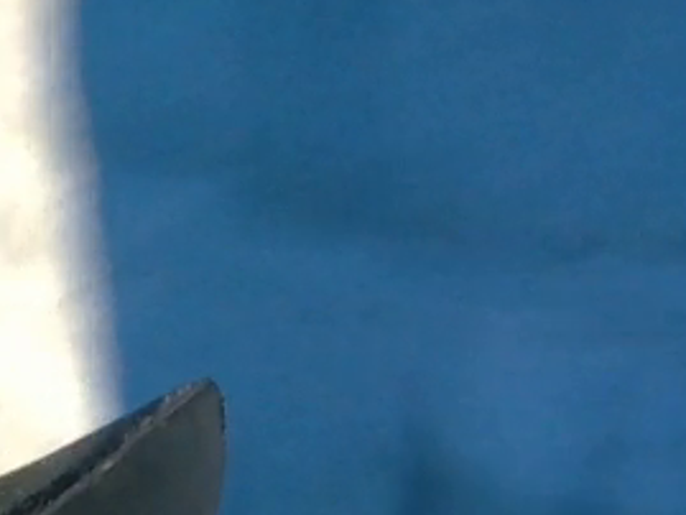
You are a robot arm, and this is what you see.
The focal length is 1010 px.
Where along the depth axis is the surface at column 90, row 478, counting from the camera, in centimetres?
11.1 centimetres
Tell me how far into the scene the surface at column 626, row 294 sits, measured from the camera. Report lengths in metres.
0.229 metres
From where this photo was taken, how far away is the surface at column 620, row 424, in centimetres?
23.1 centimetres
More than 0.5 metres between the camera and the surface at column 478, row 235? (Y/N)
N
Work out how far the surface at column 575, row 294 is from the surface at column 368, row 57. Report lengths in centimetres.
7.3 centimetres
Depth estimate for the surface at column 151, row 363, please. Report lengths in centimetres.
26.3 centimetres
